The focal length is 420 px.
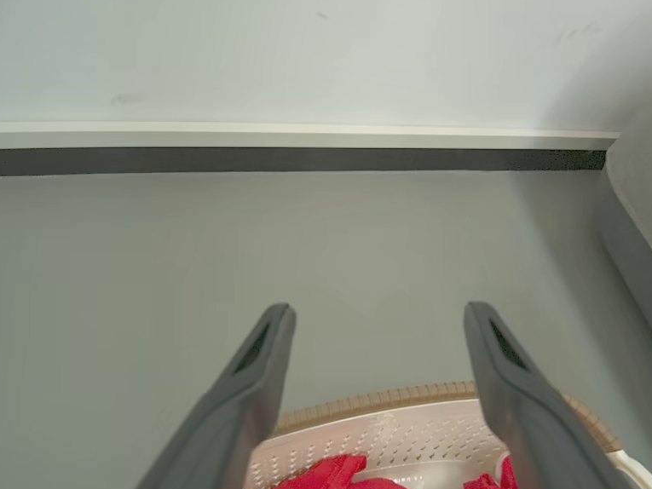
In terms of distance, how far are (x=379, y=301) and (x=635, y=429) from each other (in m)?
0.314

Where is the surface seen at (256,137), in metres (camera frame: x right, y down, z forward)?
(-0.080, -0.126, 0.516)

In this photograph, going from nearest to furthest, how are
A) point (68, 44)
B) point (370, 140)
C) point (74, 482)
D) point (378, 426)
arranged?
point (378, 426), point (74, 482), point (68, 44), point (370, 140)

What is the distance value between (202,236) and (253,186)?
0.098 m

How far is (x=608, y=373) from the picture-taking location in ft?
1.430

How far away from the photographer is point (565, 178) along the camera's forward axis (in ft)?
2.074

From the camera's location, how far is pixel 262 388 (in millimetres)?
79

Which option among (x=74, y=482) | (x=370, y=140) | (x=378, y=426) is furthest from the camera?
(x=370, y=140)

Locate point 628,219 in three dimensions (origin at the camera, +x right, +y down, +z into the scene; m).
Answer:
(0.349, -0.031, 0.445)

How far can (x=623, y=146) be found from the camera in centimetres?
45.8

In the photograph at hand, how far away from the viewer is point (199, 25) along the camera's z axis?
1.375 ft

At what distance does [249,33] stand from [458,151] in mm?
312

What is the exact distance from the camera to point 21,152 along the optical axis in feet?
1.627

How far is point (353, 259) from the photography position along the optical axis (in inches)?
19.58

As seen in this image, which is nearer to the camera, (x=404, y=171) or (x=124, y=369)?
(x=124, y=369)

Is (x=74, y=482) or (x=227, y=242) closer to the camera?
(x=74, y=482)

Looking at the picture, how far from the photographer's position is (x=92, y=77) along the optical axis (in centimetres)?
44.5

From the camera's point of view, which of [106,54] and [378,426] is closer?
[378,426]

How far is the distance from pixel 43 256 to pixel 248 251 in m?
0.207

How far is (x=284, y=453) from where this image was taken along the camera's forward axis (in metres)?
0.263

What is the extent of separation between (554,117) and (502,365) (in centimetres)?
60.3

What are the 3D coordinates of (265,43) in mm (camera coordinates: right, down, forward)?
(-59, -201, 441)

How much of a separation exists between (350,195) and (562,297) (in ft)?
1.001
